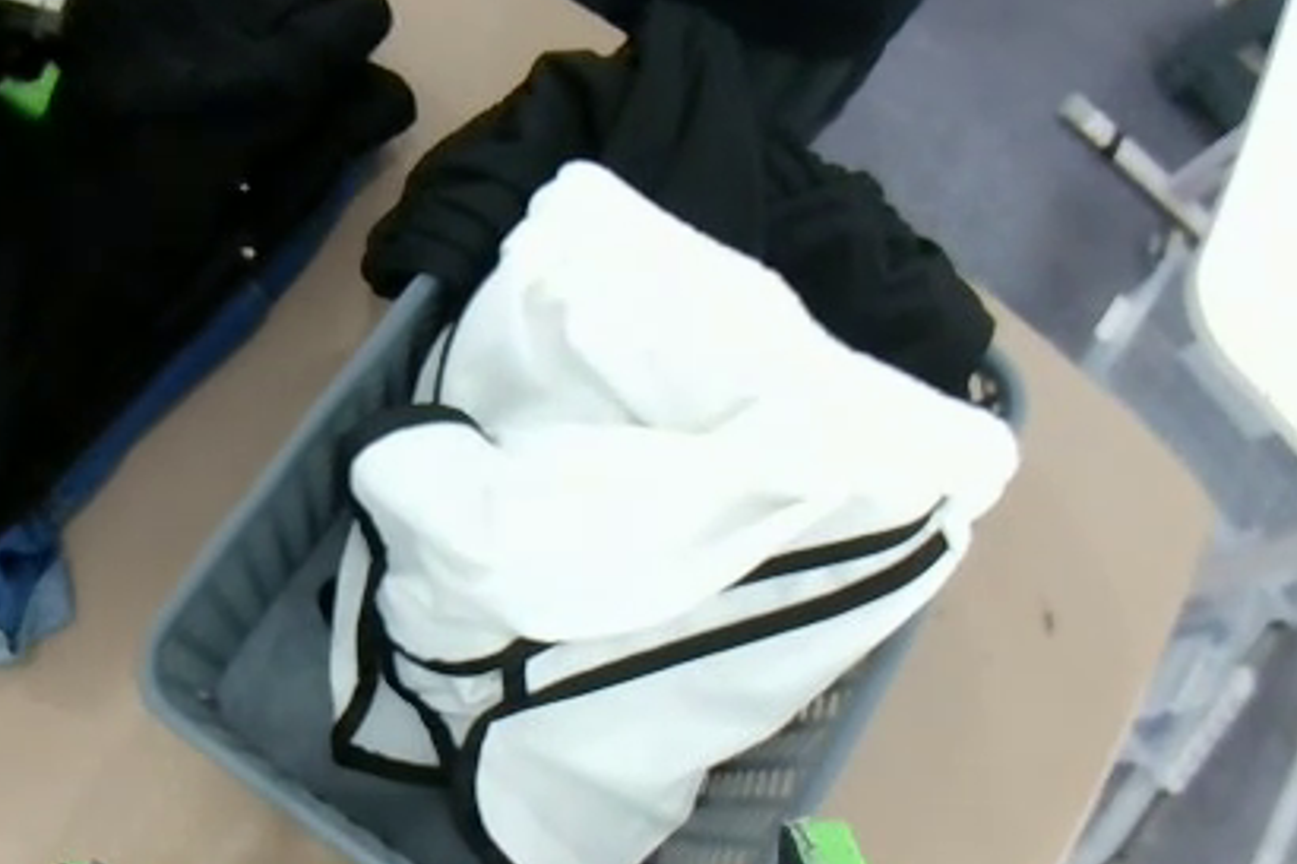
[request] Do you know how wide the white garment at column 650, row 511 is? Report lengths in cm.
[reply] About 18.3 centimeters.
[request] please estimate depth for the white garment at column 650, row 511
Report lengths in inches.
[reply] About 15.0 inches.
